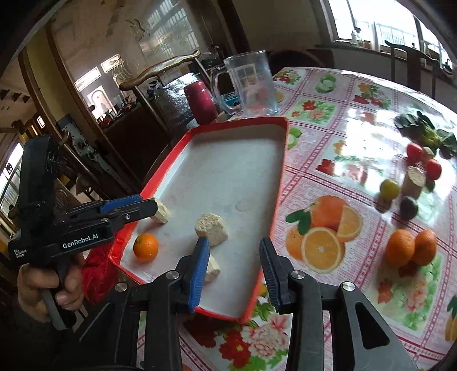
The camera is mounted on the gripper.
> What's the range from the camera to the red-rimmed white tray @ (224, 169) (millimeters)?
272
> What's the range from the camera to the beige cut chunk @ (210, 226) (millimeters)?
171
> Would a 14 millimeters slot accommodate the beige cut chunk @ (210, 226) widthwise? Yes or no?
No
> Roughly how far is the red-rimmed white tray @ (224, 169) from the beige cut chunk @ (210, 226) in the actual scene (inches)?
4.9
